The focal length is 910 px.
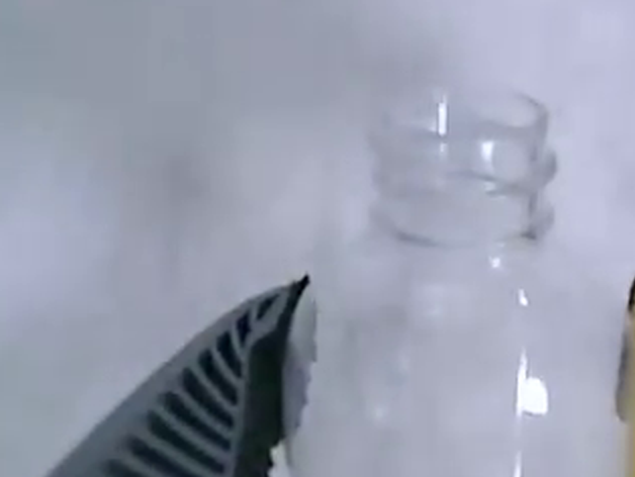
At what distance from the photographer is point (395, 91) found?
15.6cm

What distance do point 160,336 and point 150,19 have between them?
55 millimetres

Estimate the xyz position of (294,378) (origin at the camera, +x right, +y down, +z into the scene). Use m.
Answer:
(-0.003, 0.018, 0.118)

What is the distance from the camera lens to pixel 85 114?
0.530 ft

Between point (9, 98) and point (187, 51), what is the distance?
3.1cm

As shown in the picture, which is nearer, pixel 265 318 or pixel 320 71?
pixel 265 318

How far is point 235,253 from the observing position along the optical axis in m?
0.163

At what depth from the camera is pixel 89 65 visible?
160mm

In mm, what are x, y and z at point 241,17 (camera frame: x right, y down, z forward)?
(-13, -38, 156)

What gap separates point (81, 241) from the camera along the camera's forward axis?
6.49 inches

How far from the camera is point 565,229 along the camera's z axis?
6.16 inches

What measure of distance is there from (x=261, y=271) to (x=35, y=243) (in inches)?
1.55

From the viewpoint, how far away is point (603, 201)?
0.155m

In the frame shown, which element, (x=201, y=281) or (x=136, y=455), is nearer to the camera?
(x=136, y=455)

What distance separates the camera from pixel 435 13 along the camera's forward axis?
0.503ft

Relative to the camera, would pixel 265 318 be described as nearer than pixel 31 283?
Yes

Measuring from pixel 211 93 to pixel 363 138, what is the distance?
0.089 feet

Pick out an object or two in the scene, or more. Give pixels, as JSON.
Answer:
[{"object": "clear bottle", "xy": [462, 352]}]
